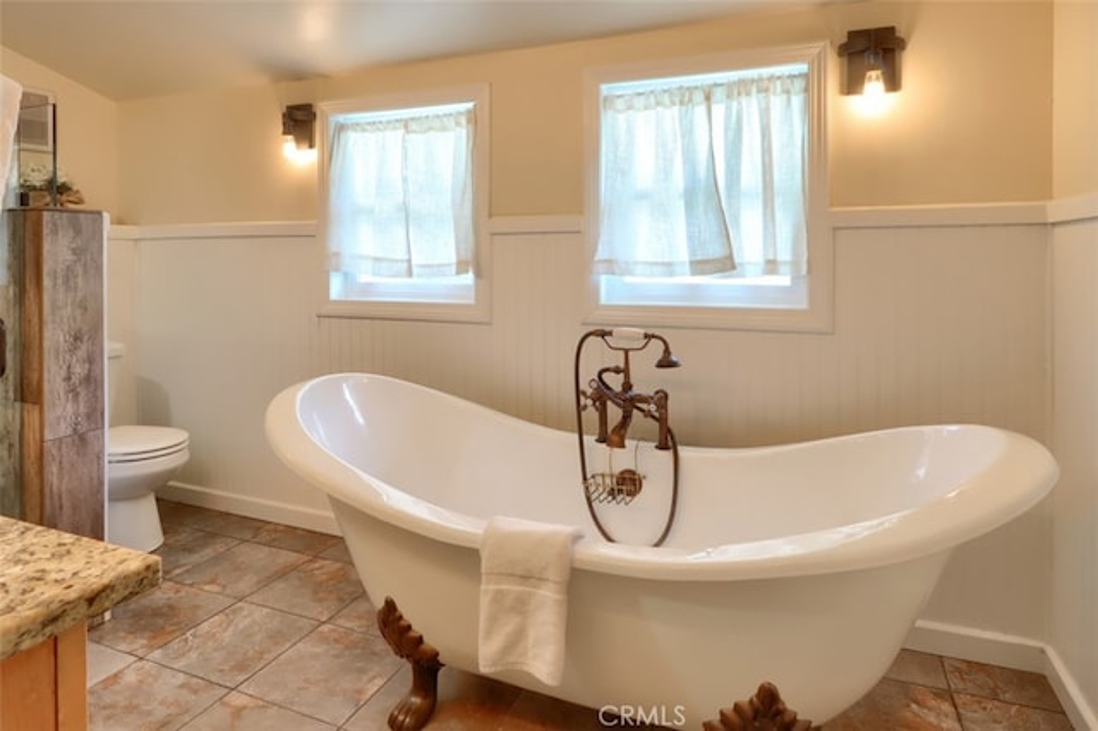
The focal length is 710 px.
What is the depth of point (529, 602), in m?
1.454
